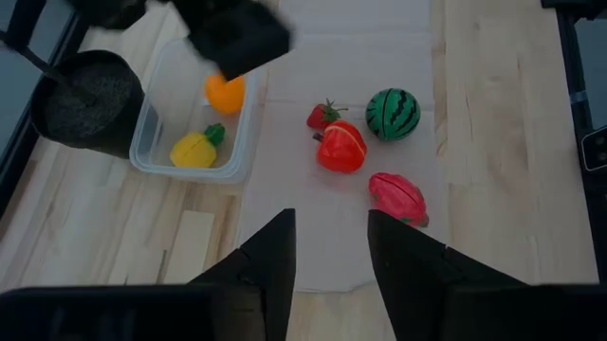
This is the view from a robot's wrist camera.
For the log: distance between the red tomato at [342, 147] and the striped watermelon at [393, 113]?
Answer: approximately 6.8 cm
How far is the yellow pepper at [194, 150] from where the picture was taken?
Answer: approximately 36.5 cm
Compare the depth of the tupperware at [194, 113] and the translucent mat at [331, 218]; which is closer to the camera?
Answer: the translucent mat
